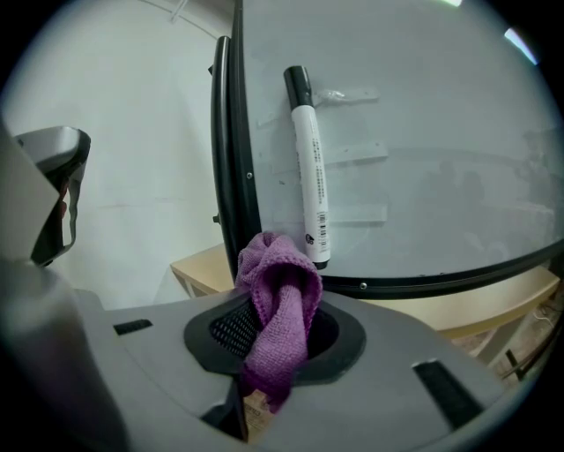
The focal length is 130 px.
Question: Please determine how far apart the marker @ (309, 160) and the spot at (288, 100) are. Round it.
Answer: 5 centimeters

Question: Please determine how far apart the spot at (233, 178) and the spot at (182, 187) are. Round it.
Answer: 45 centimeters

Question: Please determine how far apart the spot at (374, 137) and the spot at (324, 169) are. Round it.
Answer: 4 centimeters

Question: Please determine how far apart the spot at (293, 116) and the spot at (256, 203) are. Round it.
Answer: 7 centimeters

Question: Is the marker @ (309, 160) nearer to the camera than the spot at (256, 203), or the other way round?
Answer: the marker @ (309, 160)

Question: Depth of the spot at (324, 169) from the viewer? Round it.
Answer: 8 centimeters

